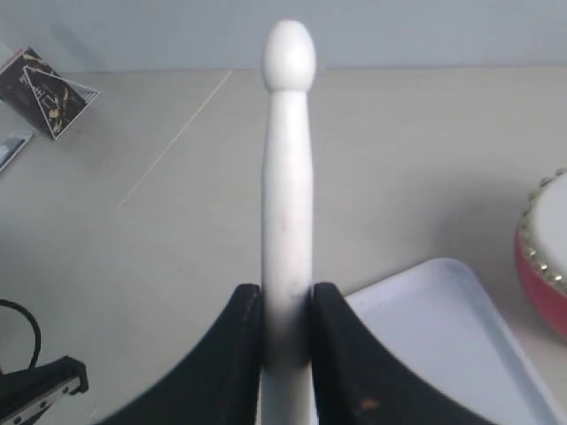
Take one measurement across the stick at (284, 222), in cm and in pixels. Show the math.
Real size ≈ 1.3 cm
Endpoints: (261, 222), (313, 222)
Size in the image = 313 − 261 = 52 px
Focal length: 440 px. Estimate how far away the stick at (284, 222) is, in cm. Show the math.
Depth = focal length × real size / size in the image = 440 × 1.3 / 52 = 11.0 cm
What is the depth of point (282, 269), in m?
0.11
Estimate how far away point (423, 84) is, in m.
0.63
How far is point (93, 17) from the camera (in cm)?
112.7
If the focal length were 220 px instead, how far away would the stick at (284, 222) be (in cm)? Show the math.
Depth = focal length × real size / size in the image = 220 × 1.3 / 52 = 5.5 cm
